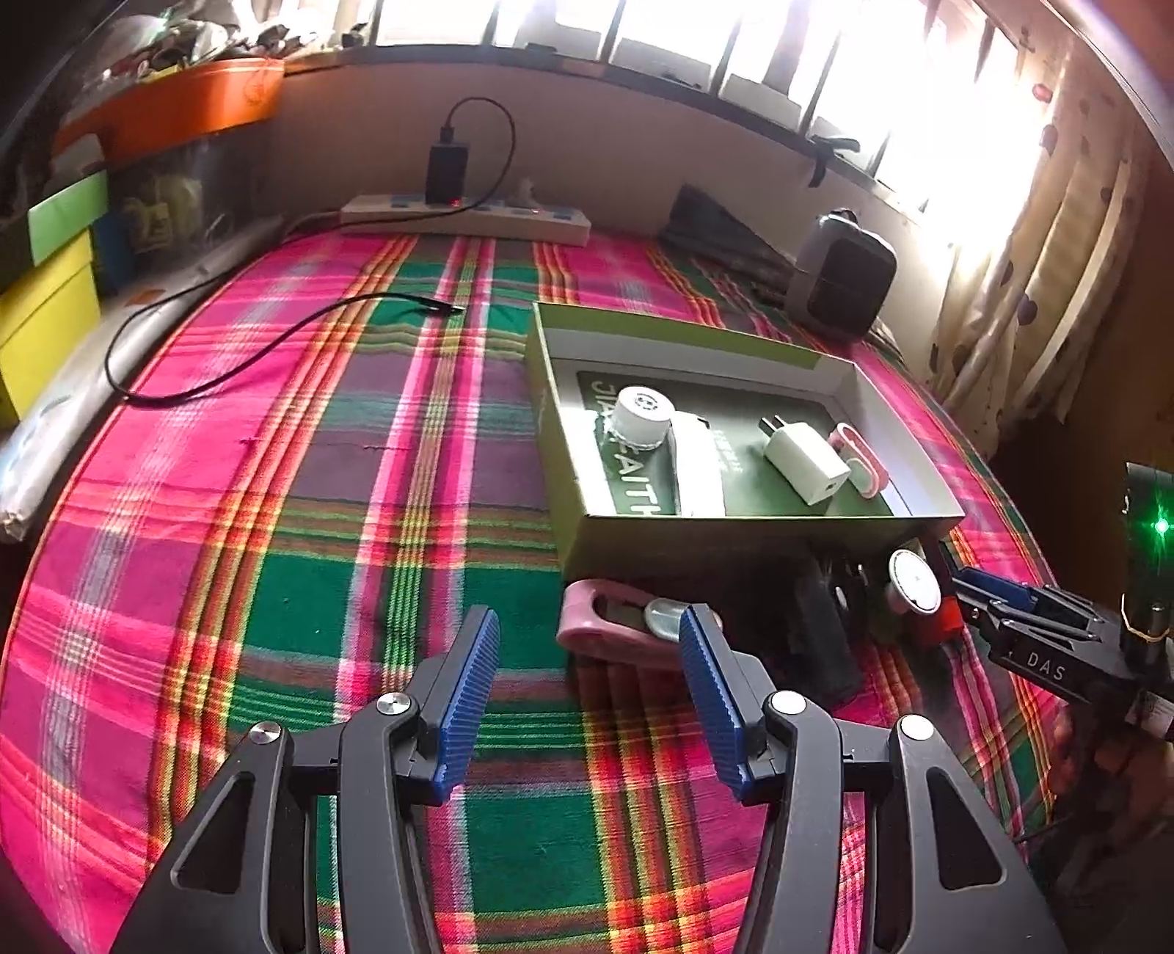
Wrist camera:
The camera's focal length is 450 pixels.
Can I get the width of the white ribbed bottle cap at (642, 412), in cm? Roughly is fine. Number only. 3
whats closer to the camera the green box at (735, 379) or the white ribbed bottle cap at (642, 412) white ribbed bottle cap
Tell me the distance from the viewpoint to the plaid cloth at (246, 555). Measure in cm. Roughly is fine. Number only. 13
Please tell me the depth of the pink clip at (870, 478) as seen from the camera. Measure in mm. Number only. 229
